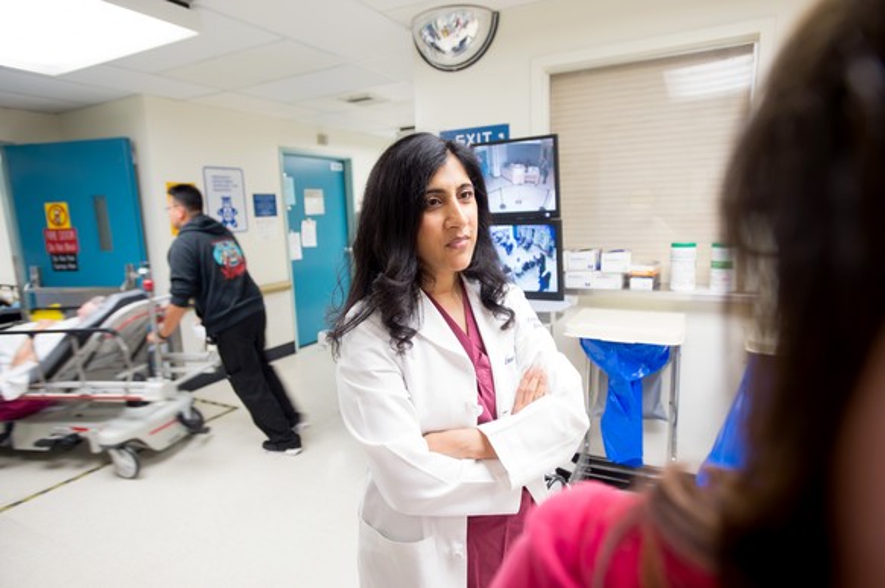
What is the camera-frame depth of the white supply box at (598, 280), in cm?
260.9
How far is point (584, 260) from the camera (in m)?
2.621
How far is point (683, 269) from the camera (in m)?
2.456
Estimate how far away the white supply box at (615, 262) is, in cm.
255.9
